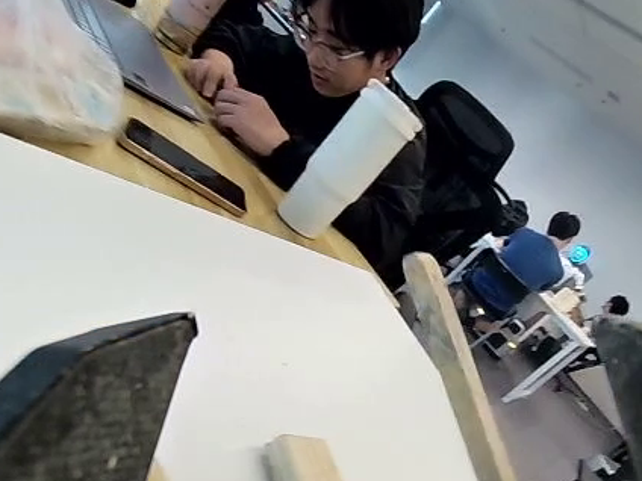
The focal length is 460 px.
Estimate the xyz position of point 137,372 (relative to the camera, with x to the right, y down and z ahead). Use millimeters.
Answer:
(-29, 21, 76)

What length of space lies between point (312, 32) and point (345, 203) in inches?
13.97

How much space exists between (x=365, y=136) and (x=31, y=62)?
13.03 inches

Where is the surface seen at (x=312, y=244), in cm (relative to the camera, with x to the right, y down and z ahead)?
(-1.0, 0.6, 65.1)

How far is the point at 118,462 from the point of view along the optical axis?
72mm

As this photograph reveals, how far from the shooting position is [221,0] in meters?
0.916

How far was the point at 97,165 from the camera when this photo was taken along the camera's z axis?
1.412 ft

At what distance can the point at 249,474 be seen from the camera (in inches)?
10.16

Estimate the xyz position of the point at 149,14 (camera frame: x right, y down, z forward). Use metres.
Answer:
(-0.321, -0.427, 0.972)

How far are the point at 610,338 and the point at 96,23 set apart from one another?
787 millimetres

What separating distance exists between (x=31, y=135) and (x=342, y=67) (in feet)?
1.799

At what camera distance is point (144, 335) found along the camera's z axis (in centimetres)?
7.9

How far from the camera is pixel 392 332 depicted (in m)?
0.573

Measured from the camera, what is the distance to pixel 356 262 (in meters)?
0.715

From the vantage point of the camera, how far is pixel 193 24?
0.910m

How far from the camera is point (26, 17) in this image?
0.393m
